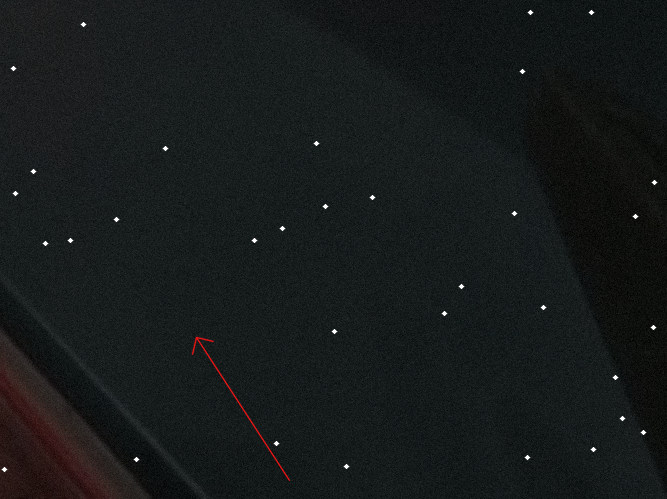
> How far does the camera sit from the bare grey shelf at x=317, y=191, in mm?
The bare grey shelf at x=317, y=191 sits about 275 millimeters away.
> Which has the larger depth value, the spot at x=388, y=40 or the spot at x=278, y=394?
It's the spot at x=388, y=40.
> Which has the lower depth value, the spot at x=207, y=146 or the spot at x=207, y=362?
The spot at x=207, y=362 is closer to the camera.
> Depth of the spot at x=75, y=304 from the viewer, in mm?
Estimated at 240 millimeters.
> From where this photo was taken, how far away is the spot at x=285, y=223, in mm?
267 millimeters or so.
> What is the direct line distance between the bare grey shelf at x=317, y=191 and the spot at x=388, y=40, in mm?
Close to 67 millimeters.
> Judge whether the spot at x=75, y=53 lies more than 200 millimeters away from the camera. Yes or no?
Yes
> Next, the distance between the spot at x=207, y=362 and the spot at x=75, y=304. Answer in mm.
approx 32 millimeters
